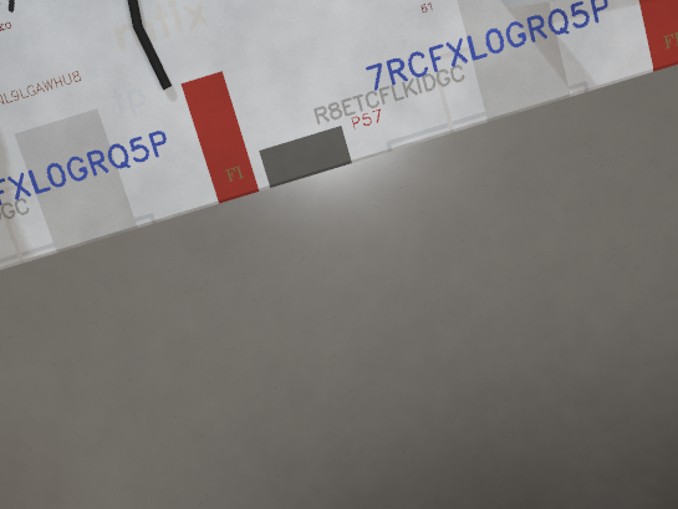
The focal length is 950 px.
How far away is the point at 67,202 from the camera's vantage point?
54.0cm

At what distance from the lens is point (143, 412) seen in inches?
58.87

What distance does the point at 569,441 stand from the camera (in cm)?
157.4

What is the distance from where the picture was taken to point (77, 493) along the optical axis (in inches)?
59.57

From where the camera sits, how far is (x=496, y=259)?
4.915 ft

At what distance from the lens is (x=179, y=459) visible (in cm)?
151.7

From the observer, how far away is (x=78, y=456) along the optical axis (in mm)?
1500

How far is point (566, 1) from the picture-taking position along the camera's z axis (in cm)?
54.4

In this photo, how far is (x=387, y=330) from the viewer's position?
1.505 m
